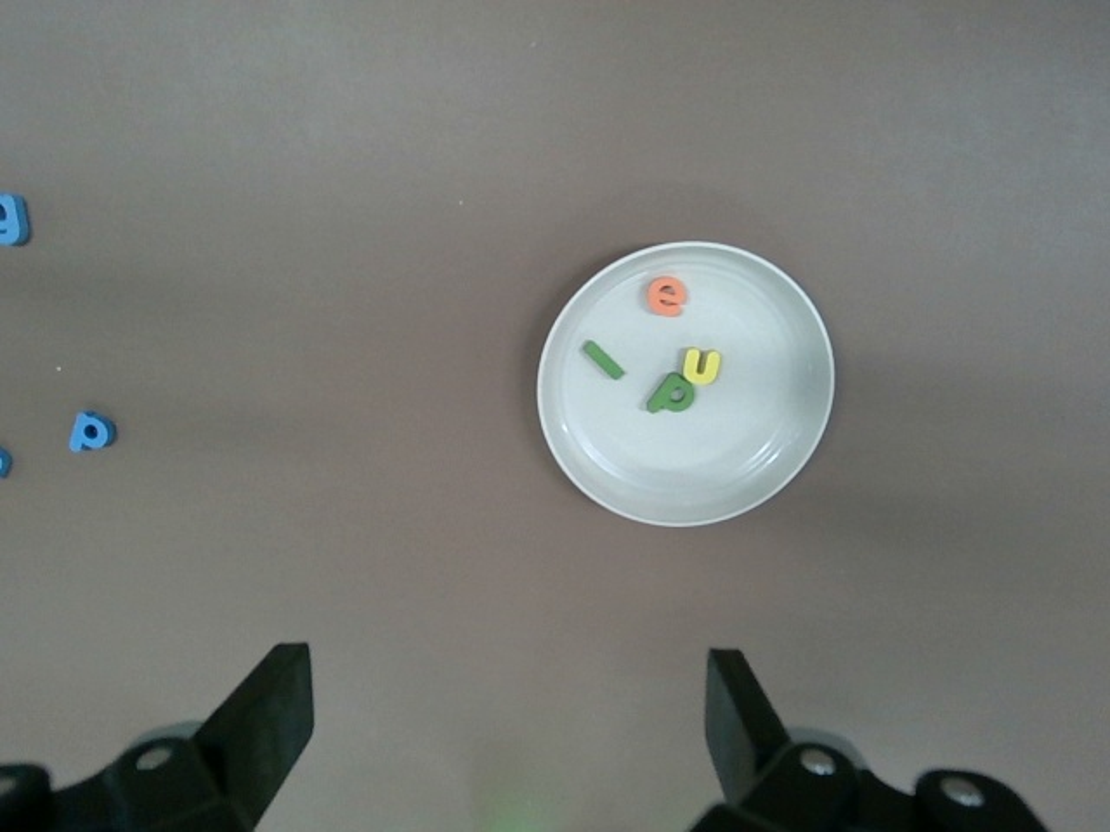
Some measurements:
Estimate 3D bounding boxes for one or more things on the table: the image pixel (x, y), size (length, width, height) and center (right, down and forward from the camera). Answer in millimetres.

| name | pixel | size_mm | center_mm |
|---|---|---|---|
| white plate | [746, 434] | [194, 193, 20] | [88, -18, 465] |

